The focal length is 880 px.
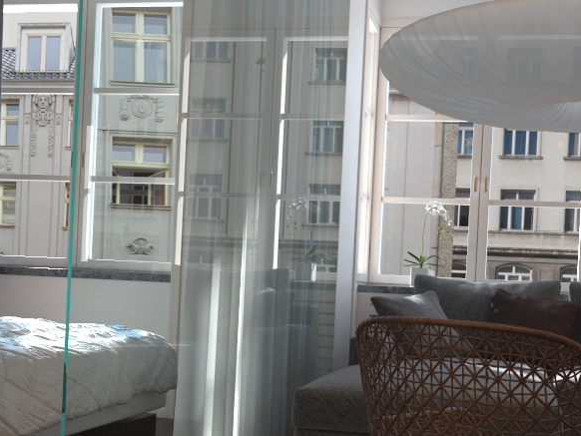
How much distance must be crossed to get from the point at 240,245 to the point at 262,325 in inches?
17.0

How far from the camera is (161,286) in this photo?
2.50 meters

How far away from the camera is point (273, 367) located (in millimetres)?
3611

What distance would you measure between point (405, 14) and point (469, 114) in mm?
2609

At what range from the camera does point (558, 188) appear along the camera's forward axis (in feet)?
193

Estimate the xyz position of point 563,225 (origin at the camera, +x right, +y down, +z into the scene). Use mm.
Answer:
(18329, 498, 58474)

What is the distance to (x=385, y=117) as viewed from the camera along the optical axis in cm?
576

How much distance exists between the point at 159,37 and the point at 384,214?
203ft

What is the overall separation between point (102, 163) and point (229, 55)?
3.22 ft

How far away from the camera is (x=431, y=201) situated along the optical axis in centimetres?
564

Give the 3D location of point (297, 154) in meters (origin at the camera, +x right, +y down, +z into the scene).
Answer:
(0.03, -0.28, 3.91)

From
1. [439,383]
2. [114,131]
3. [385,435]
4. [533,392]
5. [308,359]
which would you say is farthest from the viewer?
[308,359]

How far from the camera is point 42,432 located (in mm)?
3239

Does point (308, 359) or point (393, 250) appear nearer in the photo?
point (308, 359)

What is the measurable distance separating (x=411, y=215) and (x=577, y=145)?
40.3 feet

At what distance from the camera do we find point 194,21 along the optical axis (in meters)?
2.71

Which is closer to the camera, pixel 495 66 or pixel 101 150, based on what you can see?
pixel 101 150

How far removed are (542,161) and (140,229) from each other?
6010 cm

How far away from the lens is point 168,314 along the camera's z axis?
2.55 m

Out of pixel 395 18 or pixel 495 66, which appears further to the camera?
pixel 395 18

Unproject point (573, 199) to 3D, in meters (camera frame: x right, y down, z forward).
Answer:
(18.91, -1.30, 58.31)

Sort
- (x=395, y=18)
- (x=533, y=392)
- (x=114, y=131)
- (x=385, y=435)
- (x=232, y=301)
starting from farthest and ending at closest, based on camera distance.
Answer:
1. (x=395, y=18)
2. (x=232, y=301)
3. (x=114, y=131)
4. (x=385, y=435)
5. (x=533, y=392)

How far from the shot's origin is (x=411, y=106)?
209 feet
